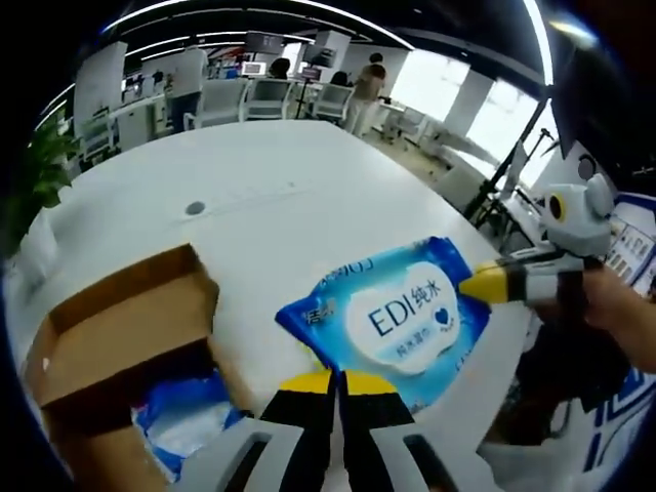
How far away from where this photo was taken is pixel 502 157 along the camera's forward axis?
2.83 metres

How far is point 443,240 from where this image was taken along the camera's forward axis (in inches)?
7.46

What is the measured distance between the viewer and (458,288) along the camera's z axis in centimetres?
17.9

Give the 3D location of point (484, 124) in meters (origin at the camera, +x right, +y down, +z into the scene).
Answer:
(2.817, -2.795, 2.782)

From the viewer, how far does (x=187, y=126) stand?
1322 mm

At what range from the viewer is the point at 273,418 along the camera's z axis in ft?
0.21

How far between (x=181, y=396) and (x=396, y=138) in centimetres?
465.0

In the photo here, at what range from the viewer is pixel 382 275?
0.512 ft

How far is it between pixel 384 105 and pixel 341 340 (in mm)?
4629

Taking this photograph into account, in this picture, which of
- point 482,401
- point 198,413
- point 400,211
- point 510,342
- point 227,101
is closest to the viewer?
point 198,413

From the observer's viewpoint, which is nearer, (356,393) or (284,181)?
(356,393)

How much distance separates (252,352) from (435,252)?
22.1 cm

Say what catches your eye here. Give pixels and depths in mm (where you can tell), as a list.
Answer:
- open cardboard shoe box (103,349)
- blue wet-wipe pack (395,319): 138 mm
- white table (277,195): 411 mm

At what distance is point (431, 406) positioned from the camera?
0.23 m

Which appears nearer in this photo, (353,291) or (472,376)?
(353,291)

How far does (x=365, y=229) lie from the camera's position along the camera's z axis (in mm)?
415

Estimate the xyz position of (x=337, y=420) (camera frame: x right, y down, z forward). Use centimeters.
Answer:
(-0.2, 16.6, 19.4)

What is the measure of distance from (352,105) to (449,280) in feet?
10.52
